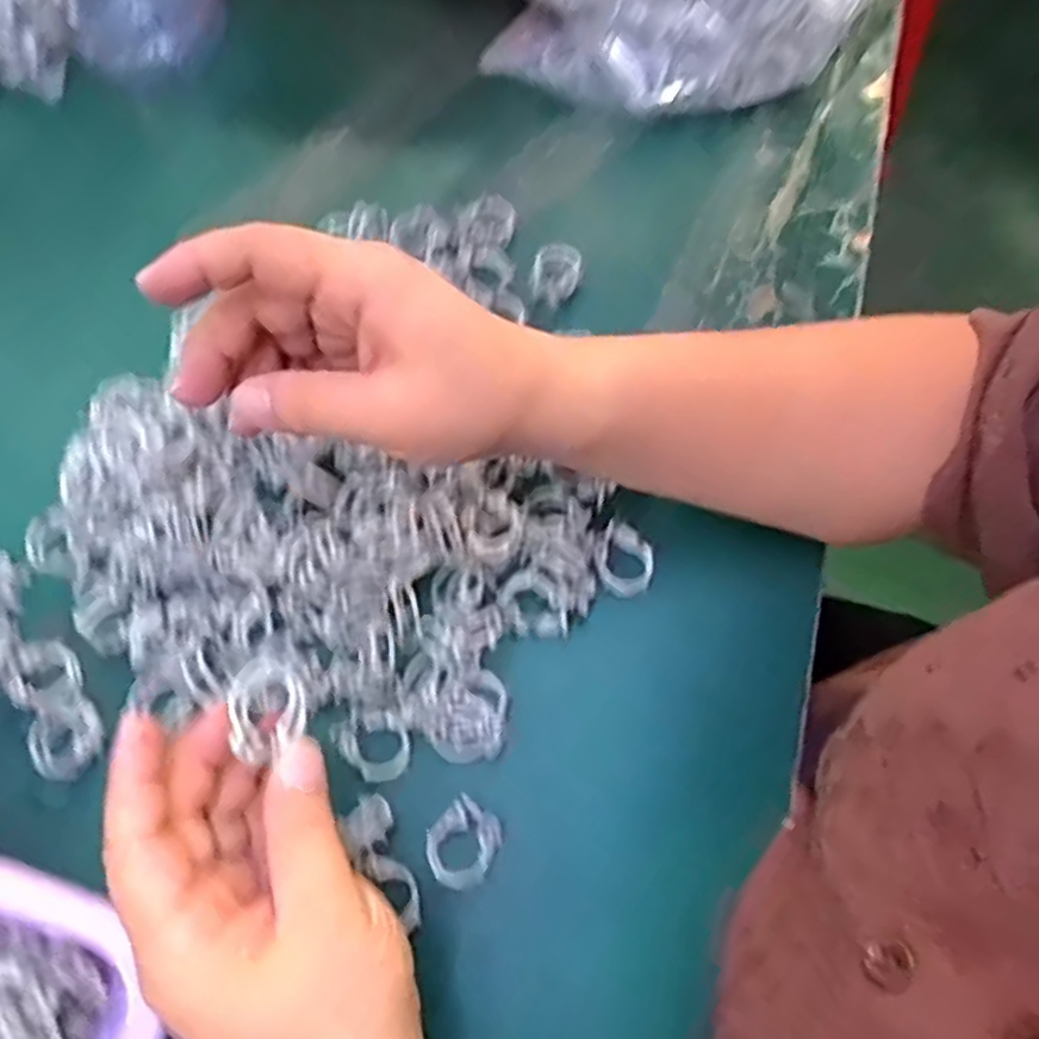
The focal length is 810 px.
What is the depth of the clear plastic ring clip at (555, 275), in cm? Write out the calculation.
Edge pixels: (555, 242), (555, 308)
Real span ≈ 3.5 cm
Span in the image = 308 - 242 = 66 px
Distance from the camera = focal length · real span / span in the image = 810 · 3.5 / 66 = 43.0 cm
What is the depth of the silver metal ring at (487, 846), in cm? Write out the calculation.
Edge pixels: (488, 811), (438, 883)
Real span ≈ 3.5 cm
Span in the image = √((488 - 438)² + (883 - 811)²) = 88 px
Distance from the camera = focal length · real span / span in the image = 810 · 3.5 / 88 = 32.2 cm
